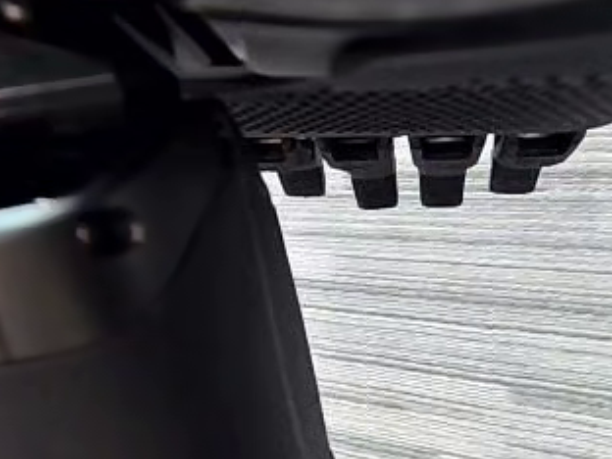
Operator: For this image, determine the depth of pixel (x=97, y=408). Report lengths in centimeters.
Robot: 5.0
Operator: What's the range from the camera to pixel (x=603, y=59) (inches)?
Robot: 2.2
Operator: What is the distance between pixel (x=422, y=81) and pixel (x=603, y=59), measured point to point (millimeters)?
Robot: 17
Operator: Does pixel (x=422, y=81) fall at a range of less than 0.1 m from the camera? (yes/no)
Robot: Yes.
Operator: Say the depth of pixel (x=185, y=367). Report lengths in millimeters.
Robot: 54
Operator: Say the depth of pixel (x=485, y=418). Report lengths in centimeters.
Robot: 58.5
